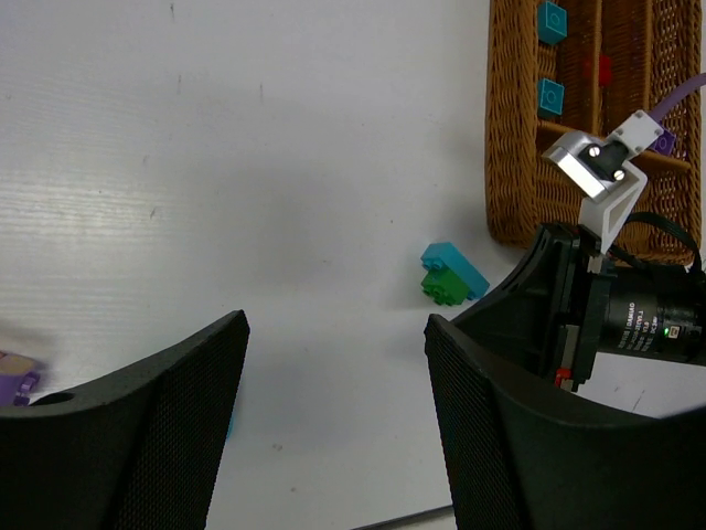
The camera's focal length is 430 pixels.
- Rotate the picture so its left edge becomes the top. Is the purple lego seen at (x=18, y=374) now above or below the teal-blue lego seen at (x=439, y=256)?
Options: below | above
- above
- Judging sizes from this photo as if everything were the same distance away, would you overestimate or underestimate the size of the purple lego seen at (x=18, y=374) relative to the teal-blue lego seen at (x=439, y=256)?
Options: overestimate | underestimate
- overestimate
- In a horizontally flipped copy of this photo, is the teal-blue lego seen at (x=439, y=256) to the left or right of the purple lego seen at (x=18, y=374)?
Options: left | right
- left
